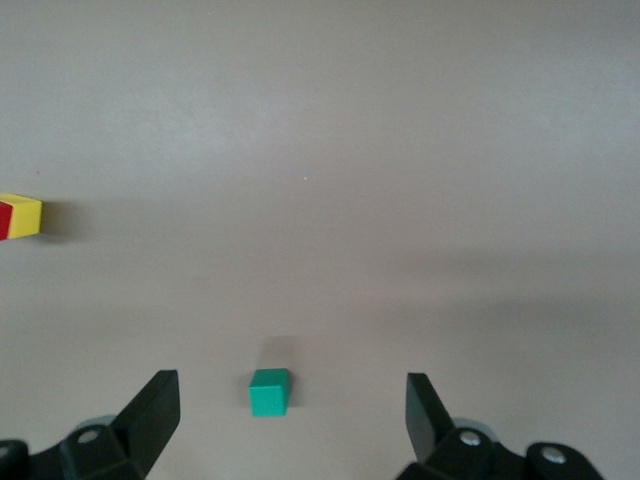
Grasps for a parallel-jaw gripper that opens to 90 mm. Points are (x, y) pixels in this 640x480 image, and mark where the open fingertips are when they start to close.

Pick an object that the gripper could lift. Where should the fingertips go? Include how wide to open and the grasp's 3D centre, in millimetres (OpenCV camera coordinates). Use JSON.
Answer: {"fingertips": [[242, 389], [300, 391]], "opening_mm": 87, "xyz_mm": [-75, 220, 569]}

